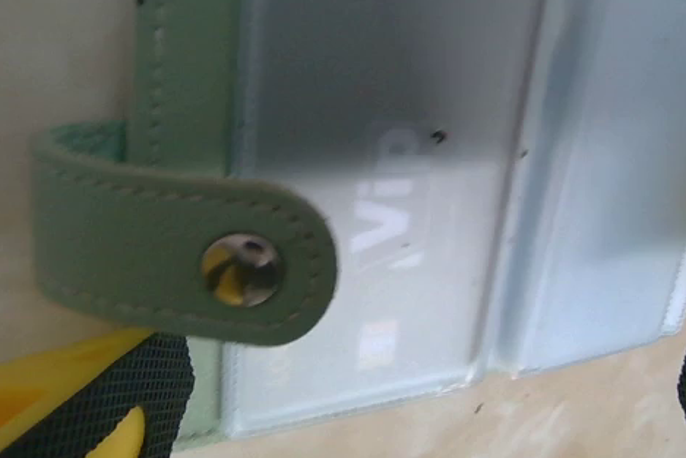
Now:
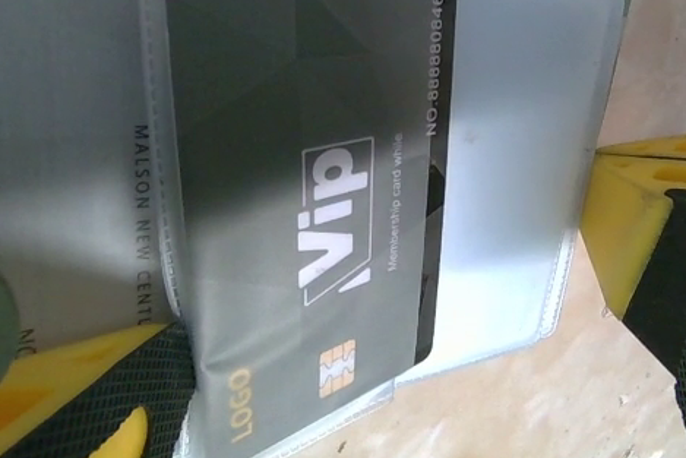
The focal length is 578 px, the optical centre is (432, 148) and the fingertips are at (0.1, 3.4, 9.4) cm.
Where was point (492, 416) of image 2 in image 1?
[605, 408]
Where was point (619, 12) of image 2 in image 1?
out of view
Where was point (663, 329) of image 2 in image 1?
out of view
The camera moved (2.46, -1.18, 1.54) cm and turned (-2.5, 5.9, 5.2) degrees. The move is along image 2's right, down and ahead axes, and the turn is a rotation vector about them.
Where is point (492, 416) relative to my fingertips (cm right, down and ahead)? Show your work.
In image 1: (605, 408)
Lens distortion: small
With the camera's turn undone = (605, 408) rotated by (2.5, -5.9, -5.2) degrees = (560, 359)
Parallax in x = 560 - 492 = 68 px
Pixels from centre = 560 - 432 = 128 px
Depth = (focal length * move right - pixels from centre * move ahead) / parallax = (578 * 2.46 - 128 * 1.54) / 68 = (1421.88 - 197.12) / 68 = 1224.76 / 68 = 18.0 cm
Right of the camera = (x - centre x) * depth / focal length = (492 - 432) * 18.0 / 578 = 1.9 cm
Down from the camera = (y - centre y) * depth / focal length = (416 - 148) * 18.0 / 578 = 8.3 cm
Offset = (right, down, depth) - fingertips = (1.9, 8.3, 18.0) - (0.1, 3.4, 9.4) = (1.8, 4.9, 8.6) cm
If I closed now, would that point be between the fingertips? no
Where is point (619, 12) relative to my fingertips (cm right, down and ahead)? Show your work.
In image 1: out of view, so can't triangulate
Depth by eye ~ 14.6 cm
Right of the camera = (x - centre x) * depth / focal length = (619 - 432) * 14.6 / 578 = 4.7 cm
Down from the camera = (y - centre y) * depth / focal length = (12 - 148) * 14.6 / 578 = -3.4 cm
Offset = (right, down, depth) - fingertips = (4.7, -3.4, 14.6) - (0.1, 3.4, 9.4) = (4.6, -6.8, 5.2) cm
If I closed now, would that point be between the fingertips? no
